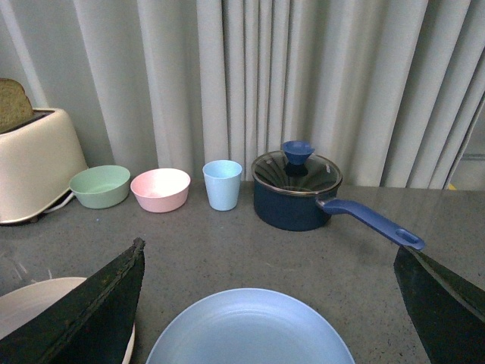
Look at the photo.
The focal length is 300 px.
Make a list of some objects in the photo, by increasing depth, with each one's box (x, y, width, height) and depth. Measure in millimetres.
light blue plate: [147, 288, 208, 76], 375 mm
beige plate: [0, 278, 135, 86], 379 mm
dark blue saucepan: [252, 141, 173, 108], 533 mm
bread slice: [0, 78, 33, 55], 555 mm
cream toaster: [0, 108, 87, 116], 559 mm
white curtain: [0, 0, 485, 188], 582 mm
light blue cup: [202, 160, 40, 51], 633 mm
pink bowl: [130, 168, 61, 44], 655 mm
green bowl: [70, 165, 60, 44], 667 mm

